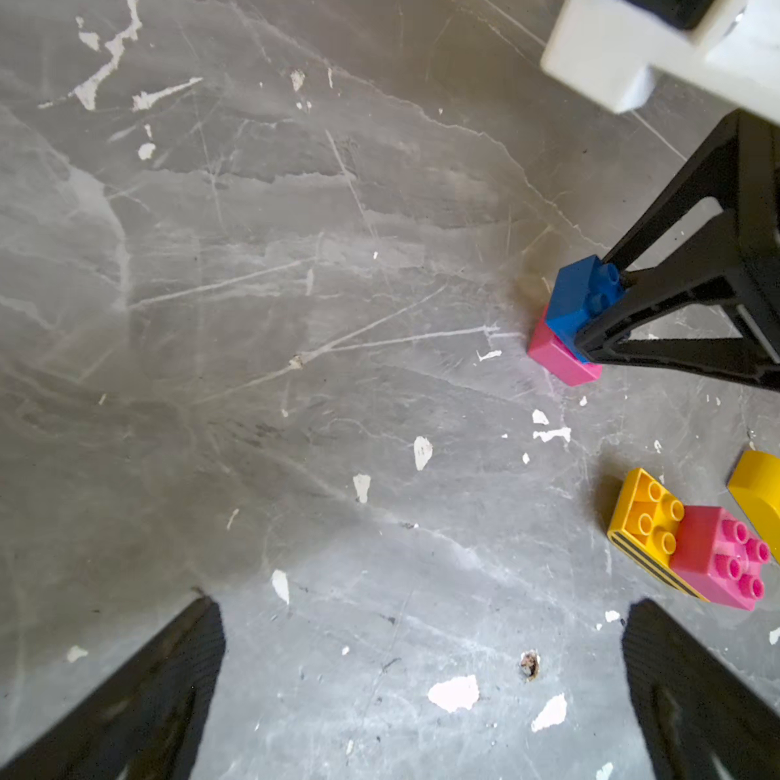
### If a horizontal line swept up the image from its bottom edge, which would it touch first, the pink brick located at (721, 557) or the blue lego brick located at (590, 287)?
the pink brick

### As a shutter curtain closes across the frame starting from the right, which is hidden last, the pink brick located at (721, 557) or the blue lego brick located at (590, 287)?
the blue lego brick

### Dragging the blue lego brick located at (590, 287) to the right in the image: toward the centre or away from the centre?
away from the centre

### Measuring in pixels up from the bottom edge of the photo, is the blue lego brick located at (590, 287) at a lesser height than the pink brick located at (721, 557)?
no

